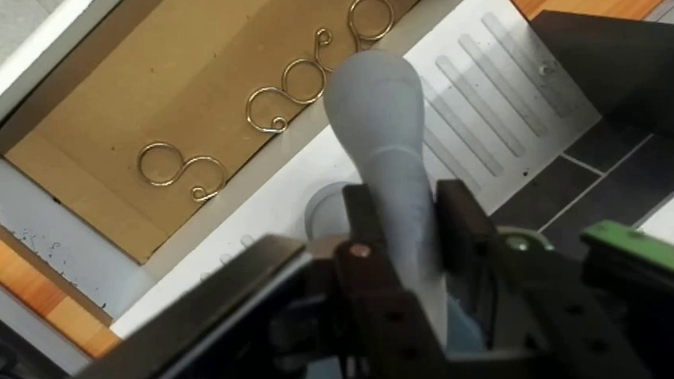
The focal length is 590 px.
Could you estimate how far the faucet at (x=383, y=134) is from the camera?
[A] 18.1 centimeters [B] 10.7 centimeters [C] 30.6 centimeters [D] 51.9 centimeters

A

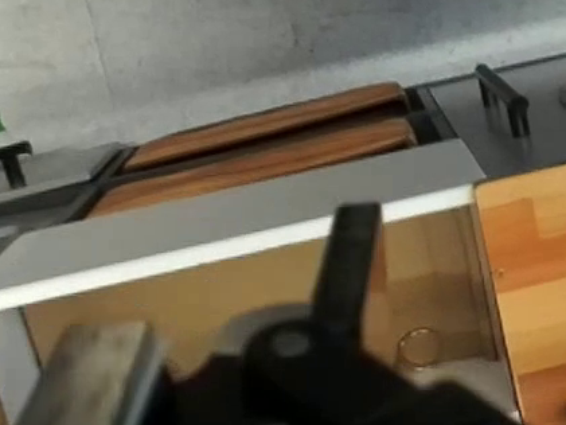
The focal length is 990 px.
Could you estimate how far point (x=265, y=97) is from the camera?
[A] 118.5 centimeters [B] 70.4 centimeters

A

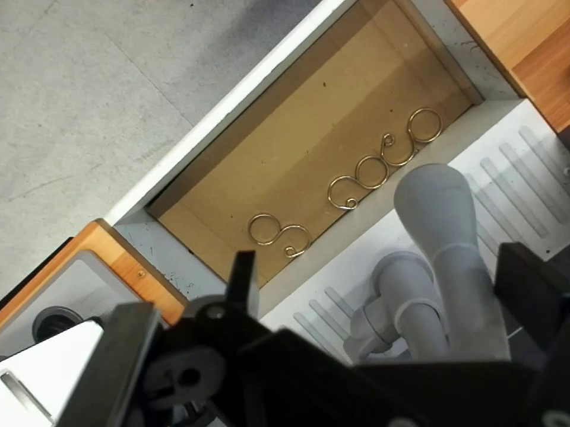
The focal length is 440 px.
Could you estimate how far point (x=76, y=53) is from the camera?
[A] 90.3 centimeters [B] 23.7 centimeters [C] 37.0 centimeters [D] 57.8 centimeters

A

